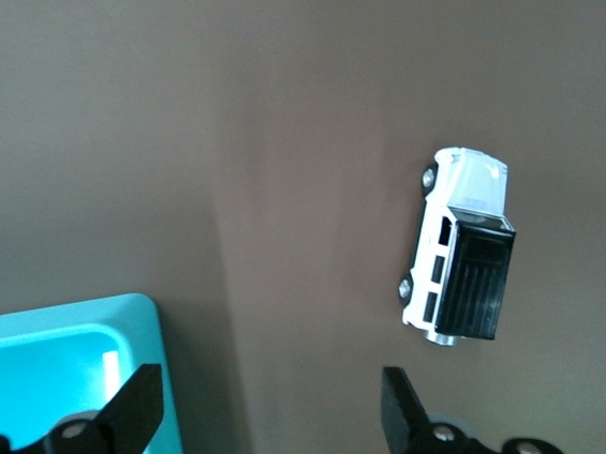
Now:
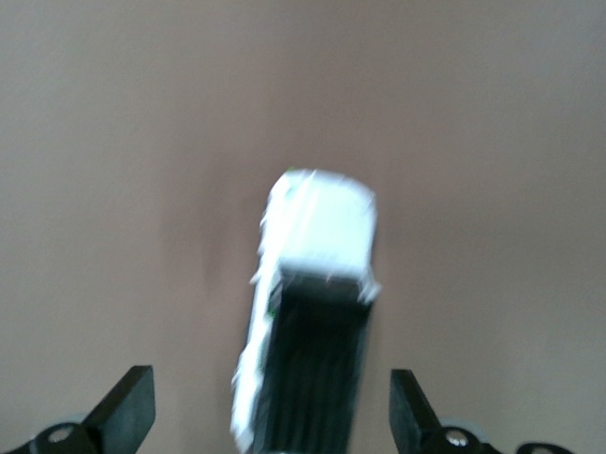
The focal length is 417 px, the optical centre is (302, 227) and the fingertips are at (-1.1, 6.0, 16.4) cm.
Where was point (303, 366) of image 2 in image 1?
[469, 276]
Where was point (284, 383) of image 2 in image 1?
[458, 286]
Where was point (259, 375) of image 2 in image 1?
[438, 281]
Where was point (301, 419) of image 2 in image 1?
[467, 311]
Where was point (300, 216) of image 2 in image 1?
[462, 177]
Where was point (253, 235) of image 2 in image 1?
[414, 189]
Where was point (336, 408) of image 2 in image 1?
[489, 305]
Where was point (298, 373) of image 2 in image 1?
[466, 280]
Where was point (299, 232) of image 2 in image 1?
[461, 188]
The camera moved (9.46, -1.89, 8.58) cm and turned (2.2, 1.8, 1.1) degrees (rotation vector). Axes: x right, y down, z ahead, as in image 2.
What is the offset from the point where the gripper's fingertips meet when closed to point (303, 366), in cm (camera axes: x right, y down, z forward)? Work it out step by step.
Same point in image 1: (469, 276)
Lens distortion: small
With the camera's turn undone = (469, 276) rotated by (-2.2, -1.8, -1.1) degrees = (456, 289)
Shift in x = 456 - 303 = 153 px
Pixels from centre = 456 - 302 = 154 px
Depth = (focal length * move right - pixels from centre * move ahead) / shift = (417 * 9.46 - 154 * 8.58) / 153 = (3944.82 - 1321.32) / 153 = 2623.5 / 153 = 17.1 cm
Right of the camera = (x - centre x) * depth / focal length = (303 - 302) * 17.1 / 417 = 0.0 cm
Down from the camera = (y - centre y) * depth / focal length = (366 - 227) * 17.1 / 417 = 5.7 cm
Offset = (right, down, depth) - fingertips = (0.0, 5.7, 17.1) - (-1.1, 6.0, 16.4) = (1.1, -0.3, 0.7) cm
If I closed now, would that point be between the fingertips? maybe
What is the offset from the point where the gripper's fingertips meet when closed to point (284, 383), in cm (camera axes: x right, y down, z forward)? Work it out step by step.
Same point in image 1: (458, 286)
Lens distortion: small
With the camera's turn undone = (458, 286) rotated by (-2.2, -1.8, -1.1) degrees = (445, 299)
Shift in x = 445 - 284 = 161 px
Pixels from centre = 445 - 302 = 143 px
Depth = (focal length * move right - pixels from centre * move ahead) / shift = (417 * 9.46 - 143 * 8.58) / 161 = (3944.82 - 1226.94) / 161 = 2717.88 / 161 = 16.9 cm
Right of the camera = (x - centre x) * depth / focal length = (284 - 302) * 16.9 / 417 = -0.7 cm
Down from the camera = (y - centre y) * depth / focal length = (383 - 227) * 16.9 / 417 = 6.3 cm
Offset = (right, down, depth) - fingertips = (-0.7, 6.3, 16.9) - (-1.1, 6.0, 16.4) = (0.4, 0.3, 0.5) cm
If I closed now, would that point be between the fingertips? yes
